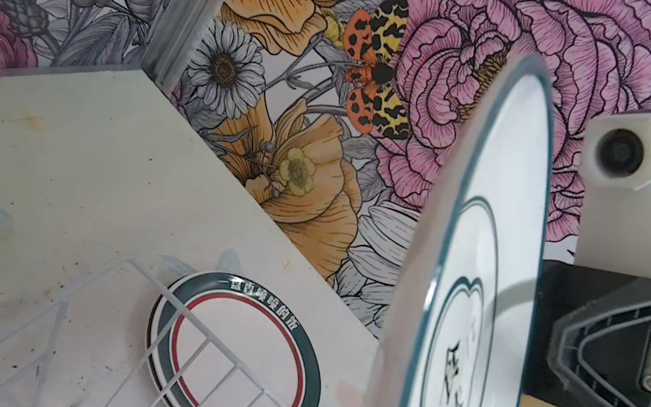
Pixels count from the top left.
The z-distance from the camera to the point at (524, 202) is 16 centimetres.
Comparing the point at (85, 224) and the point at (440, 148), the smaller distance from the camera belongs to the point at (85, 224).
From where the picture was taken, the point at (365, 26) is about 61 centimetres away.
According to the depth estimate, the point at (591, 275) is 23 centimetres from the camera.
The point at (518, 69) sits 11 centimetres from the camera.
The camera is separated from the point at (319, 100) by 66 centimetres.
